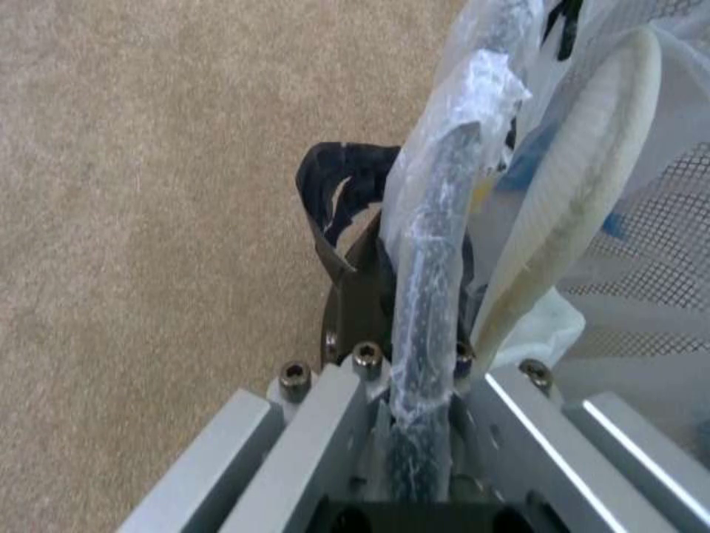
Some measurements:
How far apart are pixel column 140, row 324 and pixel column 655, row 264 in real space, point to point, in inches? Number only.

15.8

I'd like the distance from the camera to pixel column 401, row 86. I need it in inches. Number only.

18.9

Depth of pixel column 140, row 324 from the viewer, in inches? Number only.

13.4

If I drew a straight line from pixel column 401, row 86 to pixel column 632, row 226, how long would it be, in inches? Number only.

13.3

